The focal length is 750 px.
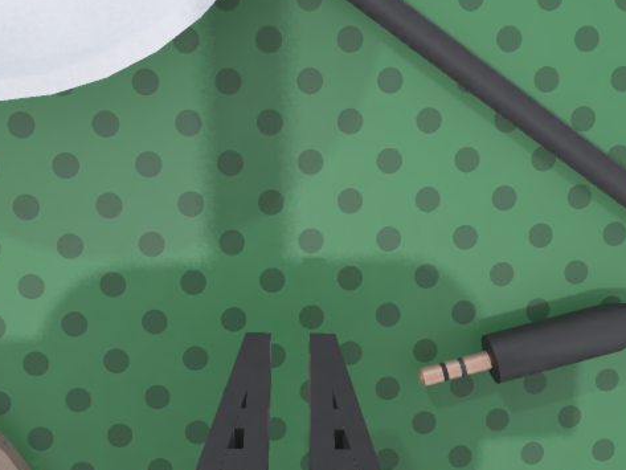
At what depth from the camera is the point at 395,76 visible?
0.14 meters

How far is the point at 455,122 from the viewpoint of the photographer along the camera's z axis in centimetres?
14.1

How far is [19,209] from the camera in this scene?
136 millimetres

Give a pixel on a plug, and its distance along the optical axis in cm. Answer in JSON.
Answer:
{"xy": [549, 343], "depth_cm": 14.1}

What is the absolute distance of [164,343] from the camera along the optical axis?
143mm

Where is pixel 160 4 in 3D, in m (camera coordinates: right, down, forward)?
(-0.024, -0.036, 0.117)

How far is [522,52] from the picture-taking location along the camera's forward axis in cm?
14.0

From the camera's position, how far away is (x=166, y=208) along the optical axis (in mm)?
139

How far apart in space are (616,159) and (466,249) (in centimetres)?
3.4

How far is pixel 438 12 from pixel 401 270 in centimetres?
4.9

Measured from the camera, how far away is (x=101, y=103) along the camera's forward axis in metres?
0.13

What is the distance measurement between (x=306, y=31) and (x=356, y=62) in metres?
0.01

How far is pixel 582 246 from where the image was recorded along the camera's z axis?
5.81 inches

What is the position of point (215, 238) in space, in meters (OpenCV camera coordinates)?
(-0.018, 0.001, 0.141)
